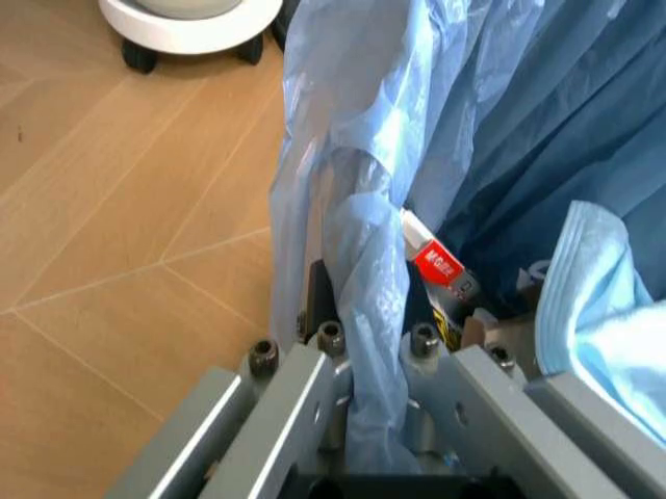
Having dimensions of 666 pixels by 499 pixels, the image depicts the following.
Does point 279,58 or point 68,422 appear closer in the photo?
point 68,422

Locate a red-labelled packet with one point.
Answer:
(437, 264)

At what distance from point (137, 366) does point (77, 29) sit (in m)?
0.644

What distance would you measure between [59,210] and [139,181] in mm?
126

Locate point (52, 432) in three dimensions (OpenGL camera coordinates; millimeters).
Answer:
(-353, -174, -424)

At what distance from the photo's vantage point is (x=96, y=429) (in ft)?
1.410

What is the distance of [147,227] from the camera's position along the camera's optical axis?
558 millimetres

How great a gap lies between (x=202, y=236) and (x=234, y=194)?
8.3cm

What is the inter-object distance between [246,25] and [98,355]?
0.519m

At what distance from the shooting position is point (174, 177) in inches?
23.84

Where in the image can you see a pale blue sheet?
(609, 312)

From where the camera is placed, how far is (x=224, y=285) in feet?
1.735

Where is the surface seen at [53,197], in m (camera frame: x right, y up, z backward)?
(-0.469, 0.068, -0.565)

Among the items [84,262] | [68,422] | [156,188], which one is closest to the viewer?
[68,422]

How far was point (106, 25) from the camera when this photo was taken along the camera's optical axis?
2.516 feet

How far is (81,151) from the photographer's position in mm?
611

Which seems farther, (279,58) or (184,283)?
(279,58)

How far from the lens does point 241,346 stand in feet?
1.614

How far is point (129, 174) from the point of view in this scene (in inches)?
23.58
